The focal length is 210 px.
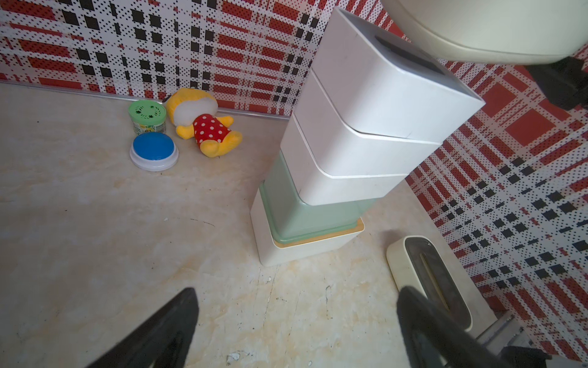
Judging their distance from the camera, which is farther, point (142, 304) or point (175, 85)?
point (175, 85)

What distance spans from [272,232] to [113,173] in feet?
1.09

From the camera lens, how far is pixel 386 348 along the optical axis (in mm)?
409

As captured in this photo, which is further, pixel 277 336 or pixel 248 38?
pixel 248 38

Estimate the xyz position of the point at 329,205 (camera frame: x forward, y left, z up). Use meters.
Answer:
(0.303, -0.048, -0.032)

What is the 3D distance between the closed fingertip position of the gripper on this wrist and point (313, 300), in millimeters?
357

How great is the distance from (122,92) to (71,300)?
1.567ft

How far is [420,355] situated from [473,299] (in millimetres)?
715

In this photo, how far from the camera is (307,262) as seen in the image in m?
0.45

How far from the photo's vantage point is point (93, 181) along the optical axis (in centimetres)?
38.1

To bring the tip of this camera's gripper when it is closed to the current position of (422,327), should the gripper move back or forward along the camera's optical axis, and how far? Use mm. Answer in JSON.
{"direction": "back", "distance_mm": 19}

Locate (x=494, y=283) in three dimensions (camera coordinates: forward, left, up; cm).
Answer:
(63.0, -60.4, -29.1)

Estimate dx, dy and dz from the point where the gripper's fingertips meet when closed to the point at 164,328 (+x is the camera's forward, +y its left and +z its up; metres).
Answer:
(-0.022, 0.047, 0.002)

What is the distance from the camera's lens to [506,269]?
0.61 metres

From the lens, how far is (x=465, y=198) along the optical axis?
0.69 metres

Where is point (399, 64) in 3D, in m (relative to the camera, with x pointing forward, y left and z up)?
(0.169, -0.084, 0.090)

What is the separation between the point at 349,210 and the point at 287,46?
1.604 feet

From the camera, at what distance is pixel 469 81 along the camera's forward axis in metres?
0.67

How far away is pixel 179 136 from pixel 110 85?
9.51 inches

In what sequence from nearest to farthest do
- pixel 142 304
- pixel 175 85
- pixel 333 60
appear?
pixel 333 60 → pixel 142 304 → pixel 175 85

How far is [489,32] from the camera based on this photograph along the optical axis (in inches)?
5.64

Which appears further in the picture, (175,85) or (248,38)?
(175,85)

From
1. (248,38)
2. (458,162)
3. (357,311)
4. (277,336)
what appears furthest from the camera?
(458,162)

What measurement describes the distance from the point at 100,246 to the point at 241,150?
13.27 inches

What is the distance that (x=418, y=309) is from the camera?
0.08 meters

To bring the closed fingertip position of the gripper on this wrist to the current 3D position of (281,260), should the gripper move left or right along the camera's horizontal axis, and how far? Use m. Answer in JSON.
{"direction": "left", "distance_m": 0.030}

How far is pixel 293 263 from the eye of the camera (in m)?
0.44
